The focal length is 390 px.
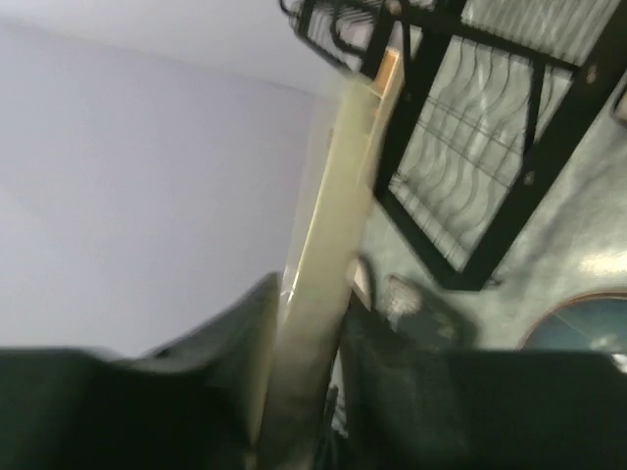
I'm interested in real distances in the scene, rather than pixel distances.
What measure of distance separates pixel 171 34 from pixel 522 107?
718mm

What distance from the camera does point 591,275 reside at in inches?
13.67

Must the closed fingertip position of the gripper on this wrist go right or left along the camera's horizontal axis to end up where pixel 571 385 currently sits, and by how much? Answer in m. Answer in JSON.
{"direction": "right", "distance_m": 0.026}

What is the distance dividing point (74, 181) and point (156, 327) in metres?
0.35

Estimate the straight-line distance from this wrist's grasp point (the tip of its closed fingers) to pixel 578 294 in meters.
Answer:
0.32

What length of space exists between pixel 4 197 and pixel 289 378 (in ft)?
2.94

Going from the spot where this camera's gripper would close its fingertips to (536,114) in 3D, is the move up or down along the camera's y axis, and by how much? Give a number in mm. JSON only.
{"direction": "up", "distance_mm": 123}

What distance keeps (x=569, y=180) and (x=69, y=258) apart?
33.96 inches

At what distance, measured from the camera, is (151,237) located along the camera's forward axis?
0.83 metres

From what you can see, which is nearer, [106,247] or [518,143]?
[518,143]

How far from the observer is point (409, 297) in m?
0.58

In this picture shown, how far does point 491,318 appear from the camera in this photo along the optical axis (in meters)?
0.45

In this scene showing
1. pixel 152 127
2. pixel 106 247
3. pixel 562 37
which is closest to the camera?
pixel 562 37

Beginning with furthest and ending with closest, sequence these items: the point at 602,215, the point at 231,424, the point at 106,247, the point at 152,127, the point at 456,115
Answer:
the point at 152,127 > the point at 106,247 > the point at 456,115 > the point at 602,215 > the point at 231,424

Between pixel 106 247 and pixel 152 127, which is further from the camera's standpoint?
pixel 152 127

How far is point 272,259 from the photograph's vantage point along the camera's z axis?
91.9 centimetres

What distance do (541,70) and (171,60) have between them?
837mm

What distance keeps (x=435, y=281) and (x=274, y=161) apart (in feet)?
1.95

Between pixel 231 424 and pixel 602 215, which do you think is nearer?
pixel 231 424

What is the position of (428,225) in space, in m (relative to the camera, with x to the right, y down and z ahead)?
(0.160, -0.011, 0.575)

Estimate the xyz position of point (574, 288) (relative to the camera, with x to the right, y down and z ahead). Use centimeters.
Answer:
(24.0, 5.2, 36.1)

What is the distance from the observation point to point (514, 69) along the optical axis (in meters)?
0.46

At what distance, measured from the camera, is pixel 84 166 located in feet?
2.64

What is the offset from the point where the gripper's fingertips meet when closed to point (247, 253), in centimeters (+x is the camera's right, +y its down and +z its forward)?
(-16.7, 2.8, 75.1)

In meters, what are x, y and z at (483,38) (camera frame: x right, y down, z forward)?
(0.116, -0.140, 0.274)

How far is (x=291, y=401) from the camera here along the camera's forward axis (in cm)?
10.8

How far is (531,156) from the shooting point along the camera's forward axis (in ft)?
1.16
